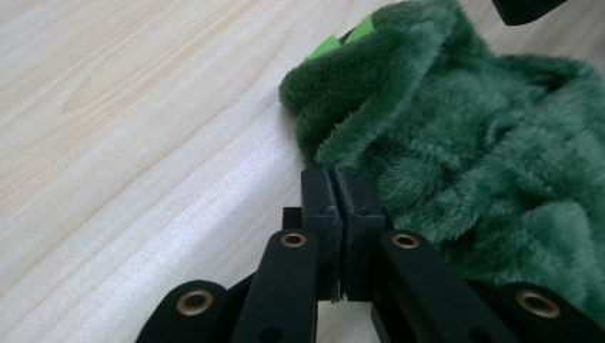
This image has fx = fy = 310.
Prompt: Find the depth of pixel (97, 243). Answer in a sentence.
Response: The distance between the lens and pixel (97, 243) is 12.6 centimetres.

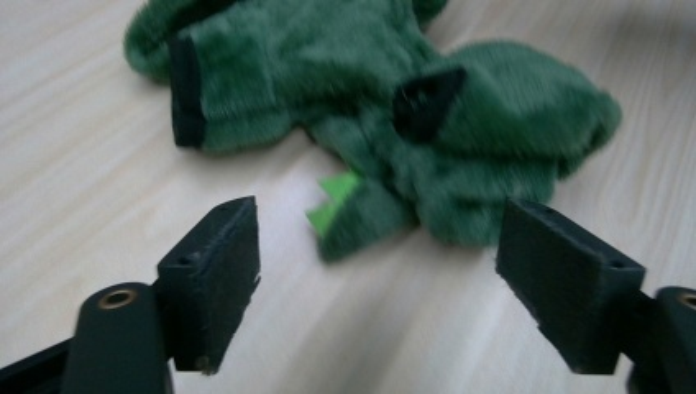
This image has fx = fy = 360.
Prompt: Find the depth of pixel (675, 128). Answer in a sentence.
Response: The distance between the lens and pixel (675, 128) is 19.8 centimetres.

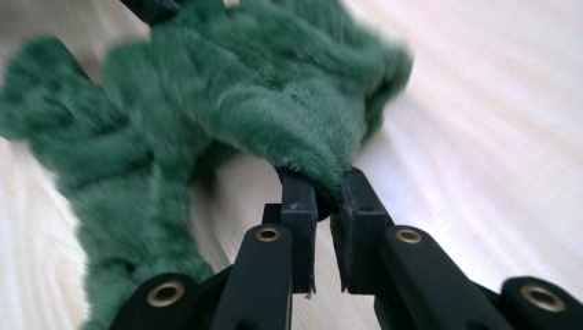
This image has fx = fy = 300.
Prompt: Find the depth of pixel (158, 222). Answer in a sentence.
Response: The distance between the lens and pixel (158, 222) is 11.9 centimetres.

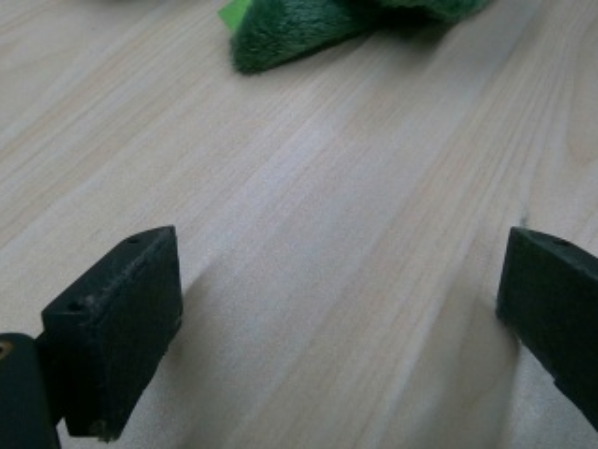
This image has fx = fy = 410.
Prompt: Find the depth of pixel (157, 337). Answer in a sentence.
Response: The distance between the lens and pixel (157, 337) is 7.9 centimetres.

